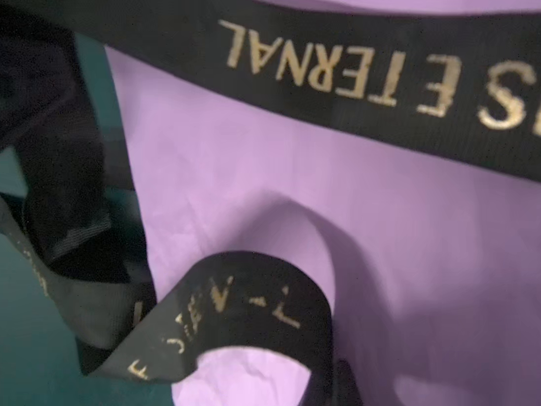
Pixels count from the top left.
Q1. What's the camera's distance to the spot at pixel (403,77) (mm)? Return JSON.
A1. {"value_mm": 83}

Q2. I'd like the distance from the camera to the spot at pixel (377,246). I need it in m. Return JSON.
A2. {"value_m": 0.105}

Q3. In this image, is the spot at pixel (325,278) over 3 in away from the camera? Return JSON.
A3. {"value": true}

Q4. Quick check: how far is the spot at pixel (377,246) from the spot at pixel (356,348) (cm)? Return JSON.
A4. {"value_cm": 3.5}

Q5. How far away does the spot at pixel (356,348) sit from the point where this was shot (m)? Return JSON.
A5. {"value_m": 0.113}

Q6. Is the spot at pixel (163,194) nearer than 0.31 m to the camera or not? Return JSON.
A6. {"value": true}

